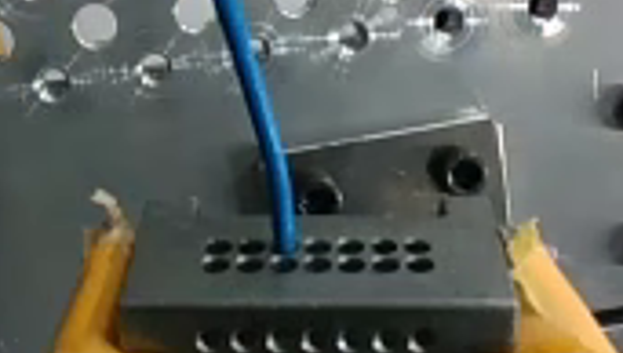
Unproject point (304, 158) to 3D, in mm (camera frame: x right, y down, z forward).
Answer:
(-1, -4, 220)

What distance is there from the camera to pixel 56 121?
215mm

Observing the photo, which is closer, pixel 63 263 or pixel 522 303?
pixel 522 303

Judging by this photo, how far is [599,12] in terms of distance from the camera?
22.6 cm

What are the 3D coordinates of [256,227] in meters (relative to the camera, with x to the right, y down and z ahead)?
(-0.007, 0.006, 0.134)

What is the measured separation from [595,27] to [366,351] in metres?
0.127

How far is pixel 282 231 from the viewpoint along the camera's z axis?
0.131m

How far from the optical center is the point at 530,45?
0.225 m

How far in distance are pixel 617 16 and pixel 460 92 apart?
0.036m

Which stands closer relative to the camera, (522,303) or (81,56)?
(522,303)

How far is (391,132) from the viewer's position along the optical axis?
0.731ft

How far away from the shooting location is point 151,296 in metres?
0.122

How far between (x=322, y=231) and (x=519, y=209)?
4.26 inches

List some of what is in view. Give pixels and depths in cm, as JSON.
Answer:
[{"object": "grey connector", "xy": [318, 285], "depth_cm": 12.3}]

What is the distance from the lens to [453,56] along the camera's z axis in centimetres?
22.3

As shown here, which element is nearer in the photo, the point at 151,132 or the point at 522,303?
the point at 522,303

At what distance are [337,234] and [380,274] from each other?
0.010m

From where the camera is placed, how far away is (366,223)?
0.443 ft
